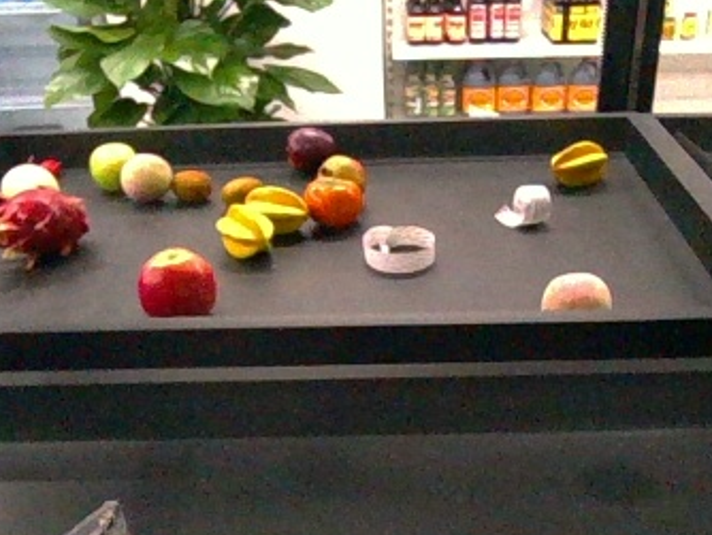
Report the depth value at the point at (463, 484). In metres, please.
0.76 m
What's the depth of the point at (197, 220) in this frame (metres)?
1.38 m
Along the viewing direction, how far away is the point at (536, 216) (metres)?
1.27 m
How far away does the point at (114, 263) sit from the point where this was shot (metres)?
1.25 m
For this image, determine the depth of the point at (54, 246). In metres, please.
1.26 m
